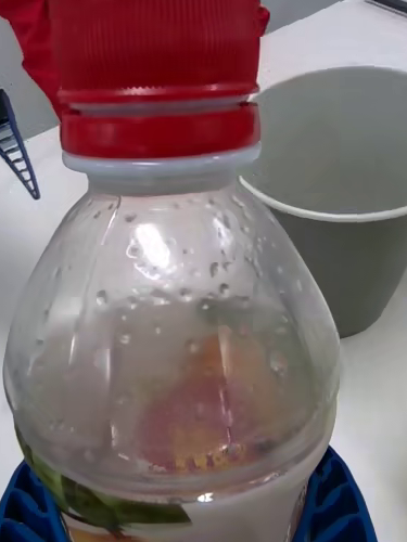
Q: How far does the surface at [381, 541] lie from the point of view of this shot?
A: ~14.6 inches
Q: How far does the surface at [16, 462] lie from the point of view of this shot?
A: ~17.7 inches
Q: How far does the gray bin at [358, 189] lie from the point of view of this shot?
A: ~20.1 inches
